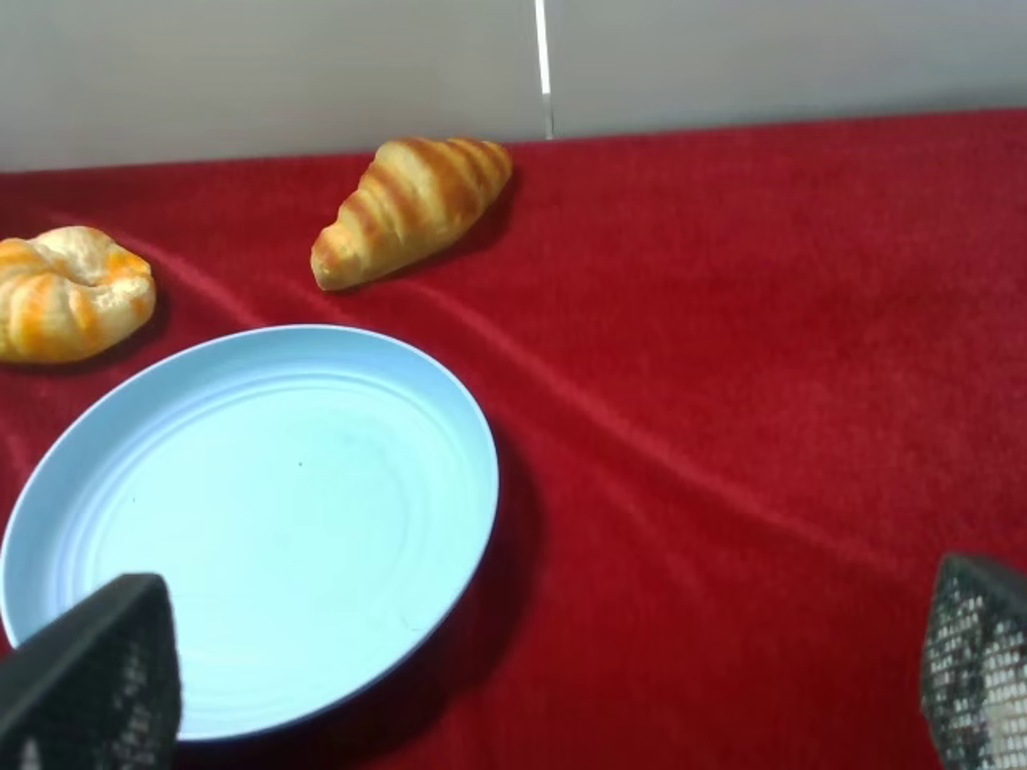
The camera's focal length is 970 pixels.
How far is the croissant seen at (422, 193) from where the picture was taken (m)? Format: JSON
=> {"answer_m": 0.580}
For the croissant seen at (422, 193), is its width over 0.029m? Format: JSON
=> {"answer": true}
how far is it the plate seen at (300, 474) to the croissant seen at (422, 193)
(in m) Format: JSON
=> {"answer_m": 0.191}
